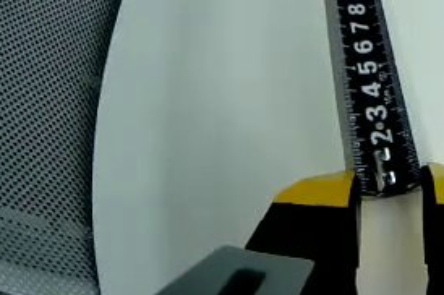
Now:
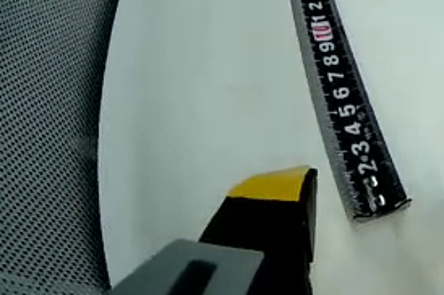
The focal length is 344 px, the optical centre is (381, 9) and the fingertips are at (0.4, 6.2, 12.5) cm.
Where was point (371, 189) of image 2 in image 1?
[382, 163]
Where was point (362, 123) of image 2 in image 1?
[382, 85]
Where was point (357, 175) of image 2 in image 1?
[368, 145]
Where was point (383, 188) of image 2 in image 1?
[395, 164]
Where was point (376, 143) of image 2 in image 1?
[396, 109]
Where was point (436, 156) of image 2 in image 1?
out of view
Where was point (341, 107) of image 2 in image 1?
[360, 63]
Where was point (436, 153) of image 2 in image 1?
out of view
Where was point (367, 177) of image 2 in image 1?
[379, 148]
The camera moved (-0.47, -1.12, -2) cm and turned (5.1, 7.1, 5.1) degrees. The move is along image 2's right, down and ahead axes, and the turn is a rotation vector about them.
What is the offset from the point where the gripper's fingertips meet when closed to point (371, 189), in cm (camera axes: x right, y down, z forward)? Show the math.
In image 1: (382, 163)
Lens distortion: too large to triangulate
Depth ~ 13.1 cm
Right of the camera ~ -0.4 cm
Down from the camera ~ 7.6 cm
From the fingertips = (right, down, depth) - fingertips = (-0.4, 7.6, 13.1) - (0.4, 6.2, 12.5) = (-0.8, 1.4, 0.6) cm
Is that point where the fingertips would close? maybe
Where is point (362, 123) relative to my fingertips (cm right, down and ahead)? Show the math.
In image 1: (382, 85)
Lens distortion: too large to triangulate
Depth ~ 15.2 cm
Right of the camera ~ -0.9 cm
Down from the camera ~ 5.3 cm
From the fingertips = (right, down, depth) - fingertips = (-0.9, 5.3, 15.2) - (0.4, 6.2, 12.5) = (-1.3, -0.9, 2.7) cm
Is that point where the fingertips would close? no
